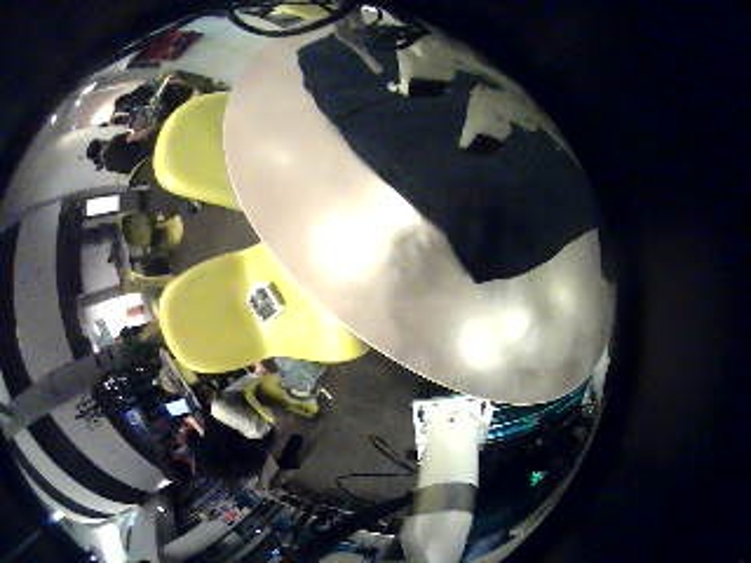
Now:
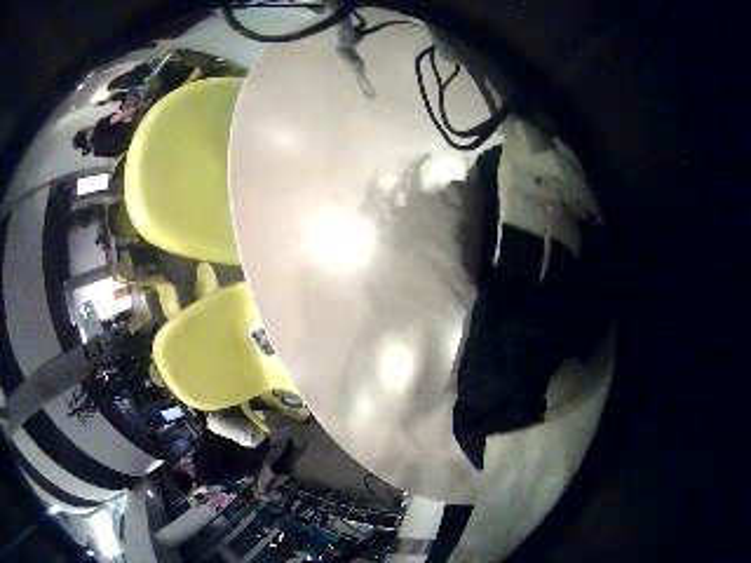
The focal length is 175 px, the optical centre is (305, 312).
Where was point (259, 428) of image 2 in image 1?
[264, 418]
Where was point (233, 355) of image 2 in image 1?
[233, 320]
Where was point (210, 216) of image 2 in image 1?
[214, 174]
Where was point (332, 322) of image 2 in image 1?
[275, 166]
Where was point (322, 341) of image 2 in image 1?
[271, 180]
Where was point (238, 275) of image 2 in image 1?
hidden
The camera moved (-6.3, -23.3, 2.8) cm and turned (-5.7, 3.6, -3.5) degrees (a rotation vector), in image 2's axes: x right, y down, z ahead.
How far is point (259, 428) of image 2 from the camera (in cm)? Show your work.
Same point in image 1: (264, 418)
Lens distortion: too large to triangulate
Depth ≈ 109.5 cm
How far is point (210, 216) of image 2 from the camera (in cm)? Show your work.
Same point in image 1: (214, 174)
Lens distortion: too large to triangulate
Depth ≈ 26.1 cm
